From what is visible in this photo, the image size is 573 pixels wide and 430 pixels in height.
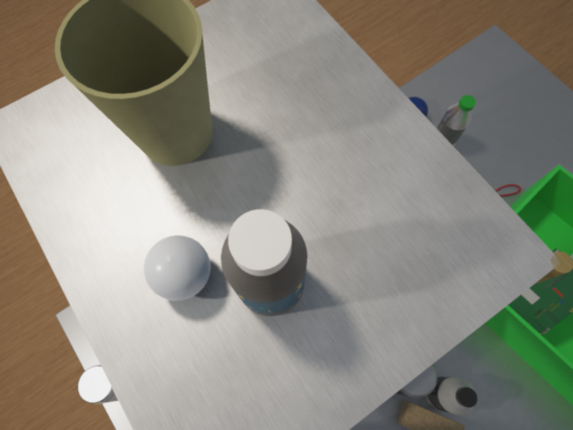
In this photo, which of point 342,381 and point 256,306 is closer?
point 256,306

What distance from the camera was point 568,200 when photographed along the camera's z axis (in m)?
0.870

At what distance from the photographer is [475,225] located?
1.021 ft

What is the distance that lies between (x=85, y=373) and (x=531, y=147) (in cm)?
102.6

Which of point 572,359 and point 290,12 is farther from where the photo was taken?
point 572,359

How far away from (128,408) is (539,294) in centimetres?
73.2

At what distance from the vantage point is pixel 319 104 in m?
0.349

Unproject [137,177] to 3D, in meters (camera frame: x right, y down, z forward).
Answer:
(-0.115, -0.029, 0.328)

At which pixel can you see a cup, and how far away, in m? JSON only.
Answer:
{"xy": [138, 62], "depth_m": 0.304}

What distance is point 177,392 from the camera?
0.903 ft

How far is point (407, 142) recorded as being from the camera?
0.336 meters

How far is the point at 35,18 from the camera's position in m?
2.245

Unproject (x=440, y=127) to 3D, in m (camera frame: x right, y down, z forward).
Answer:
(0.334, -0.189, 0.930)

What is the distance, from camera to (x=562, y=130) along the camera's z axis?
0.999 m

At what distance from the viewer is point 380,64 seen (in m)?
2.112

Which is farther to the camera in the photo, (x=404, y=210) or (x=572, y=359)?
(x=572, y=359)

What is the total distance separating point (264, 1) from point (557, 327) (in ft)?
2.720

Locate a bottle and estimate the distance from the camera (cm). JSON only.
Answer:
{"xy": [453, 395], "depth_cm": 69.7}

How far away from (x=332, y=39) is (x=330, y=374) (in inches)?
10.74
